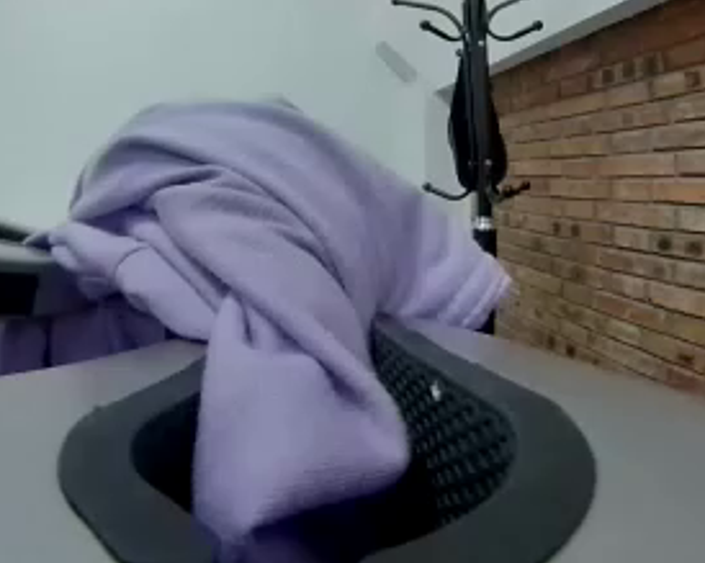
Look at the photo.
Euclidean distance pixel <585, 353> to pixel <171, 24> (m) ... 1.83
dist pixel <436, 155> to pixel <361, 44> (m) ... 0.57
pixel <585, 353> depth from viewpoint (m) ... 1.05
camera distance pixel <400, 11> minus pixel <623, 122> (m) ... 0.52
pixel <436, 155> depth (m) ... 1.49
